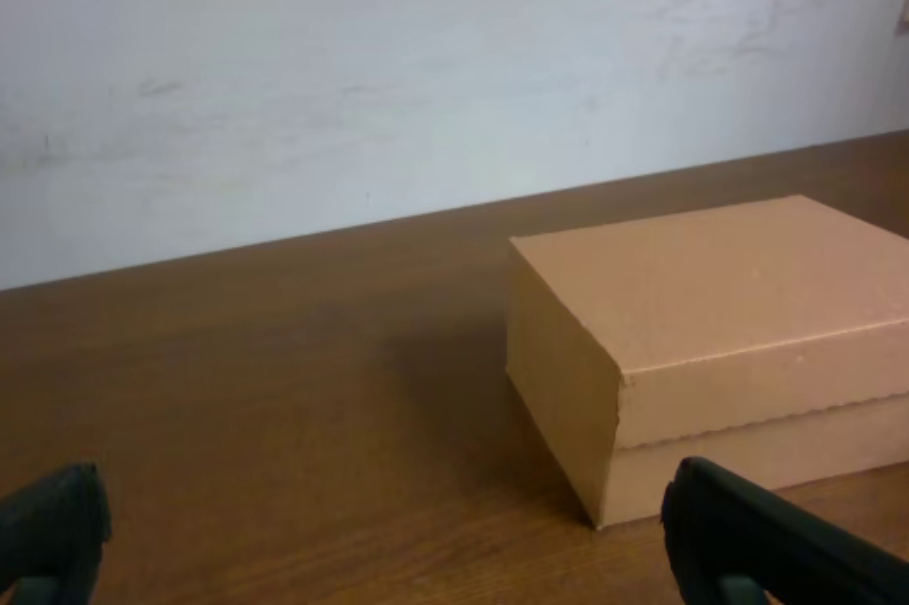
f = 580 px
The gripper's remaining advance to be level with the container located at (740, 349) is 5.3 inches.
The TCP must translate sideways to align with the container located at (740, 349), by 5.7 inches to the right.
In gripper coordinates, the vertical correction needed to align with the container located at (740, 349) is 2.3 inches down.
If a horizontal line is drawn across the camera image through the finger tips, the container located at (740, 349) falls above it.
